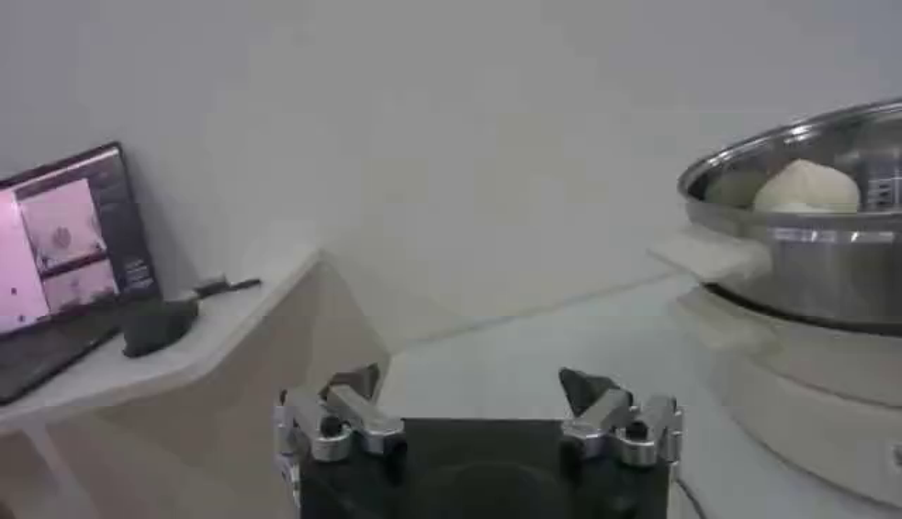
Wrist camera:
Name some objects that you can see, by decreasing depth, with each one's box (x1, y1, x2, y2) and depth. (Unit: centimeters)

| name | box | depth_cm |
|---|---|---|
| black laptop | [0, 144, 159, 405] | 73.3 |
| black computer mouse | [123, 299, 199, 358] | 49.2 |
| white steamed bun | [753, 159, 860, 213] | 40.6 |
| white electric cooker | [672, 286, 902, 508] | 31.5 |
| metal steamer pot | [653, 99, 902, 334] | 27.4 |

